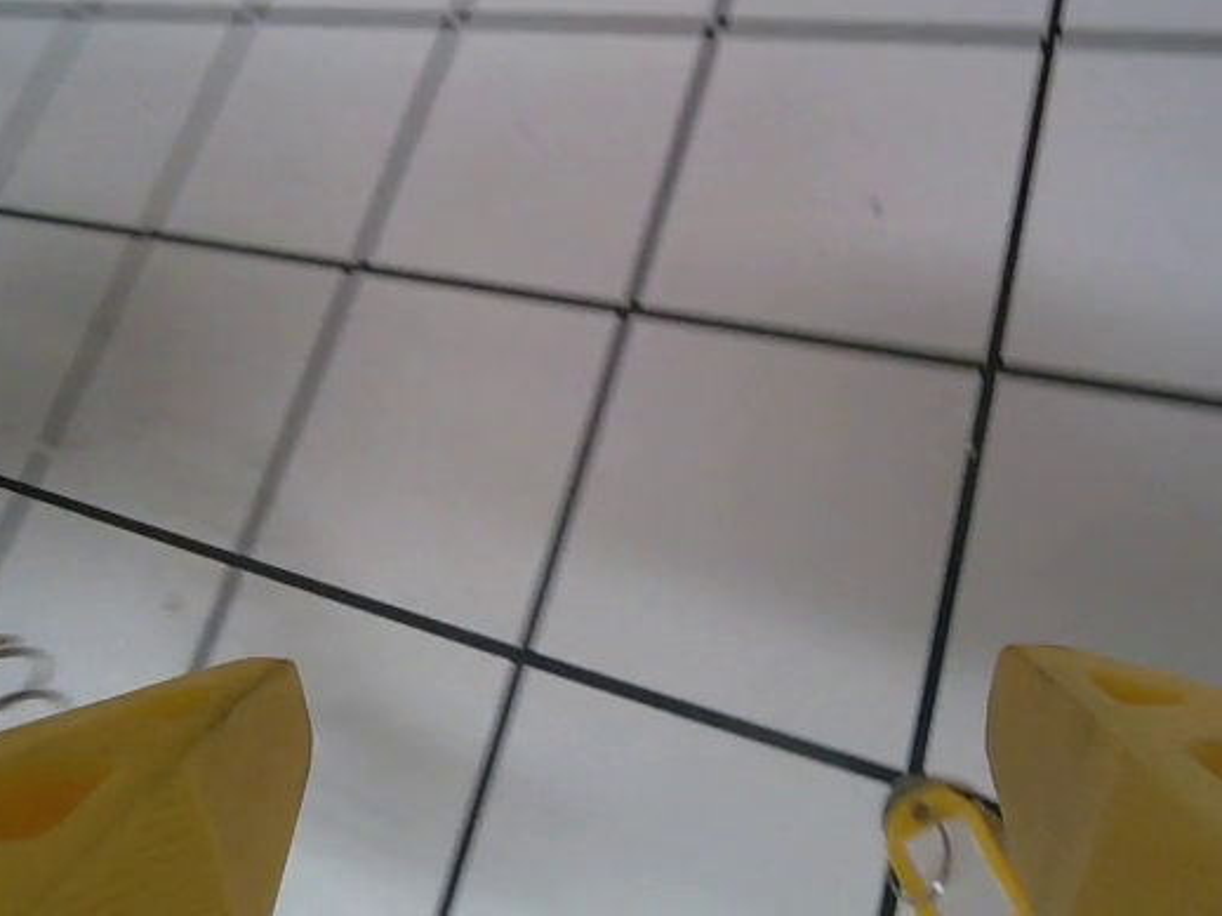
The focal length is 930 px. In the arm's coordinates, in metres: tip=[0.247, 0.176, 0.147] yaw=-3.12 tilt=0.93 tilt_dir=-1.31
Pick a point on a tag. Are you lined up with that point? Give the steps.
Tag: at (942, 848)
Spot straight below the gripper: (826, 744)
Offset right in the picture ≈ 0.024 m
Offset up in the picture ≈ -0.023 m
Picture right, in the arm's axes = (cos(yaw), sin(yaw)) = (cos(-3.12), sin(-3.12)) = (-1.000, -0.022)
Picture up, in the arm's axes = (-sin(yaw), cos(yaw)) = (0.022, -1.000)
Move = offset right * picture right + offset up * picture up = 0.024 * (-1.000, -0.022) + (-0.023) * (0.022, -1.000) = (-0.025, 0.022) m
Target = tip + move = (0.247, 0.176) + (-0.025, 0.022) = (0.222, 0.198) m
Distance to move = sqrt((-0.025)^2 + 0.022^2) = 0.033 m
Lined up (within 0.02 m)? 0.033 >= 0.02, so no
